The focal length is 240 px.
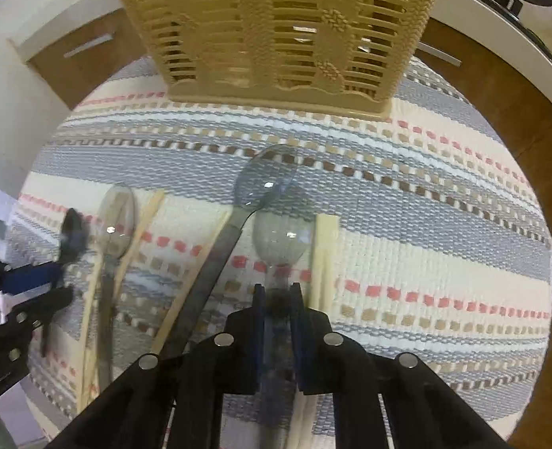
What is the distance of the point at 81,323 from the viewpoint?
0.128 metres

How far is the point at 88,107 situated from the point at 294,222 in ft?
0.885

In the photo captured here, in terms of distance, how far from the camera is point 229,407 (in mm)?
112

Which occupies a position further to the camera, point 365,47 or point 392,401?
point 365,47

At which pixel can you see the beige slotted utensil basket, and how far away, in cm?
(279, 35), 11.0 cm

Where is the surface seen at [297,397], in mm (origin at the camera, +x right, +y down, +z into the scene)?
(12, 97, 112)

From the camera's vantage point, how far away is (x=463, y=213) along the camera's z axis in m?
0.138

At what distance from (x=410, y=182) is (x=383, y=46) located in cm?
9.1

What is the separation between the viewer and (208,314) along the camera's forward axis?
0.129m

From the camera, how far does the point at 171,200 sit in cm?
15.1

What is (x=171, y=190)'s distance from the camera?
15.4 cm

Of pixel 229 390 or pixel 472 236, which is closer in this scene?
pixel 229 390

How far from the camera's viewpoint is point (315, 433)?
10.4cm

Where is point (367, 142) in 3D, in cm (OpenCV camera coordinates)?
(6.4, -5.9, 15.7)

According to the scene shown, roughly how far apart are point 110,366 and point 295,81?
234 millimetres

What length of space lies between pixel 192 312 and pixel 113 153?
14.9 centimetres

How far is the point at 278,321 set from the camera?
0.415 feet

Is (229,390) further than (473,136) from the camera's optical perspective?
No

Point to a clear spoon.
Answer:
[281,236]
